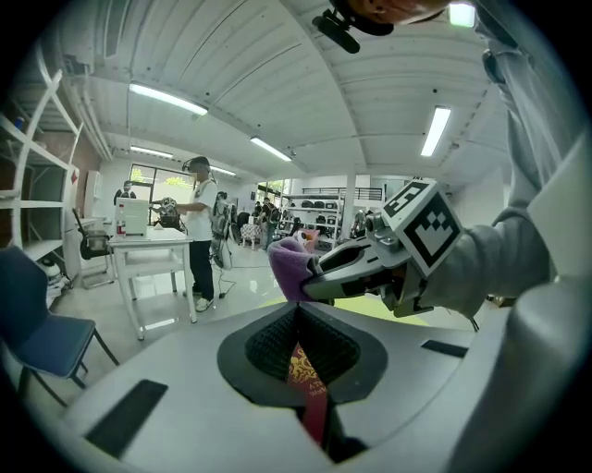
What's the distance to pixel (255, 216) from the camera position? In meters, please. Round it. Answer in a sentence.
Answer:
In this image, the depth of pixel (255, 216) is roughly 4.52 meters.
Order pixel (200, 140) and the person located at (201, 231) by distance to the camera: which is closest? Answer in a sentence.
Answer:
In the depth comparison of pixel (200, 140) and the person located at (201, 231), the closer one is the person located at (201, 231).
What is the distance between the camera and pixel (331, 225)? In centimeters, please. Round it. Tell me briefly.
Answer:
Pixel (331, 225) is at a depth of 381 centimeters.
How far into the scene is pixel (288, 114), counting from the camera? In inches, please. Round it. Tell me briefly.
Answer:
Pixel (288, 114) is at a depth of 83 inches.
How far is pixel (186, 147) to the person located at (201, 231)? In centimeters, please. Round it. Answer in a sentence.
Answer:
Pixel (186, 147) and the person located at (201, 231) sit about 362 centimeters from each other.
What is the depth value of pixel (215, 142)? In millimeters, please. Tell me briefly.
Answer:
The distance between the lens and pixel (215, 142) is 3021 millimeters.
